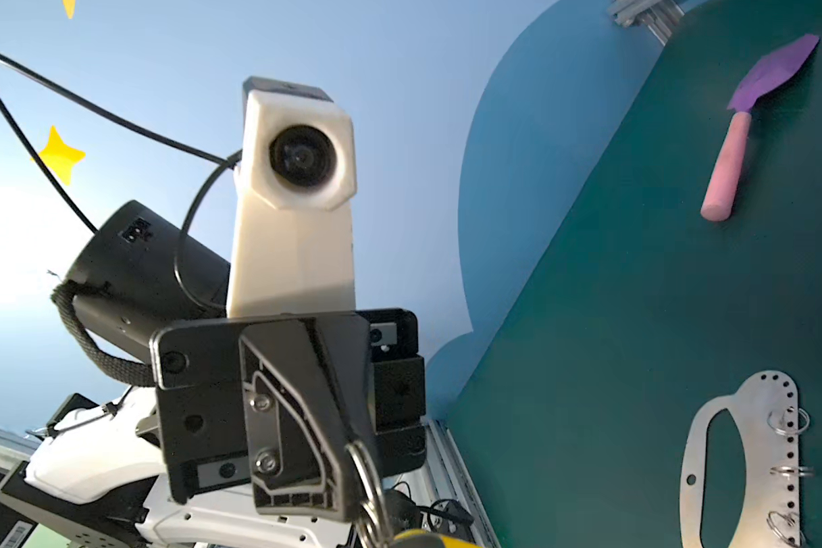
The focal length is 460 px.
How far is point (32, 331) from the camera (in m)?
0.620
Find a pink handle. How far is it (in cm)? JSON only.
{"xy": [719, 200], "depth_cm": 42.4}
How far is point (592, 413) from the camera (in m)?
0.473
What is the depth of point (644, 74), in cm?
74.0
